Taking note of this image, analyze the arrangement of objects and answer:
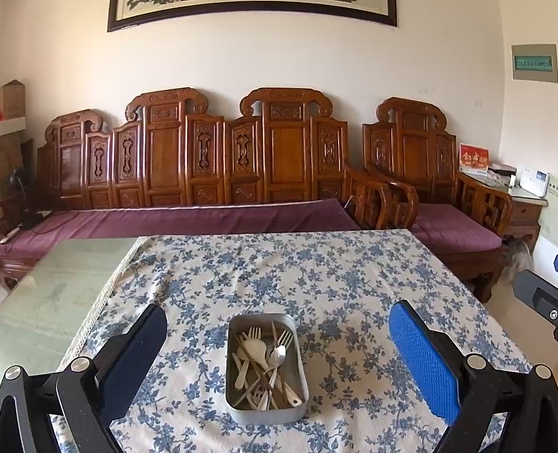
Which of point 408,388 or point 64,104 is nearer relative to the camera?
point 408,388

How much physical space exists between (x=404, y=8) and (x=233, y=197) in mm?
1677

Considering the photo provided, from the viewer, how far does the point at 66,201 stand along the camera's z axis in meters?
1.46

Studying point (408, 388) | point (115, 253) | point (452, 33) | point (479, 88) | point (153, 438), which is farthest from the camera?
point (479, 88)

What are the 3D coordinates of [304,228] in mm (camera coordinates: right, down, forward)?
(114, 7, 1238)

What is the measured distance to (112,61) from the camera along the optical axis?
127.5 centimetres

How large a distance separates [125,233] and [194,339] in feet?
2.95

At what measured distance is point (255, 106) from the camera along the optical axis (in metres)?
1.47

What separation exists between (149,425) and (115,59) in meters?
1.85

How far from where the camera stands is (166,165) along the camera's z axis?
1.48 m

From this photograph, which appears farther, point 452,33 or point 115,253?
point 452,33

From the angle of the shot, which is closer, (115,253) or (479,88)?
(115,253)

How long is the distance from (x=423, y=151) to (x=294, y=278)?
4.481ft

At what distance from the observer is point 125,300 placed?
596 millimetres

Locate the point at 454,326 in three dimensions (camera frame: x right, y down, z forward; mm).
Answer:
(404, 231, 517)

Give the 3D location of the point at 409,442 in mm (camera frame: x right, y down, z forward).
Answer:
(202, 333, 294)

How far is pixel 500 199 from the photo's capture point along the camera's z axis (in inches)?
46.96

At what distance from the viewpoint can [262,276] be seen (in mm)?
719

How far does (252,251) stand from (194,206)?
2.535ft

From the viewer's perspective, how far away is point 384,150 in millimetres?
1552

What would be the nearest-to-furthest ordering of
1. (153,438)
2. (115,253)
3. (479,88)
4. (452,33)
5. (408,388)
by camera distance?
(153,438) → (408,388) → (115,253) → (452,33) → (479,88)

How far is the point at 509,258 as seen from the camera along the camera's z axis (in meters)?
1.38

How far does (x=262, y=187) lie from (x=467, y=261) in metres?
1.16
